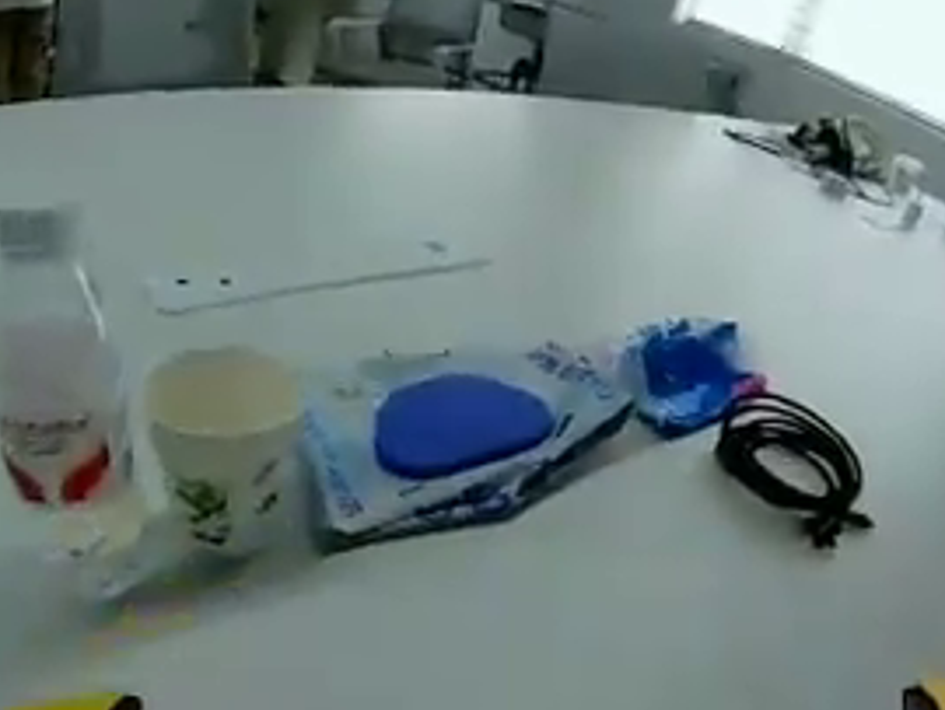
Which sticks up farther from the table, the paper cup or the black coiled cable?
paper cup
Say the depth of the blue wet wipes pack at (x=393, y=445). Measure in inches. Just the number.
15.4
